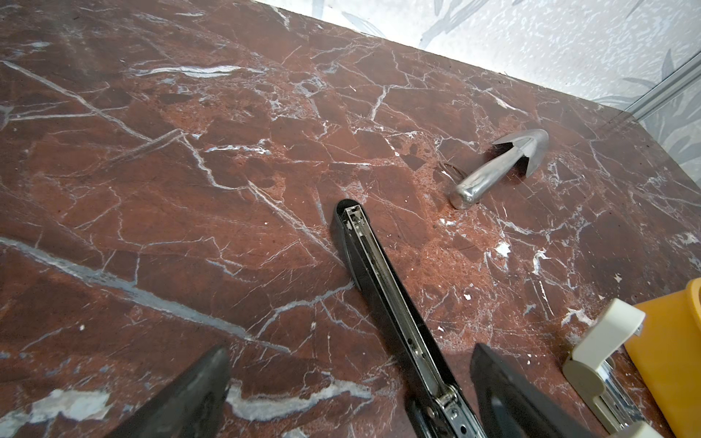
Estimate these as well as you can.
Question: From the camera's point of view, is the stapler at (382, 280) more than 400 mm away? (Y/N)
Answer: N

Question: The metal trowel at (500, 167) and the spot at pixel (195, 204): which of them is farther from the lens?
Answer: the metal trowel at (500, 167)

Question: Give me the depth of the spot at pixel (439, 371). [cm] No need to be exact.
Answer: 16 cm

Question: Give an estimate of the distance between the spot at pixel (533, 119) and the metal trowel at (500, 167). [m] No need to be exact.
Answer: 0.24 m

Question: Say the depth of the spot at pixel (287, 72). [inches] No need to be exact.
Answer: 12 in

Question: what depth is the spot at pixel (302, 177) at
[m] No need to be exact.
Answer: 0.23 m

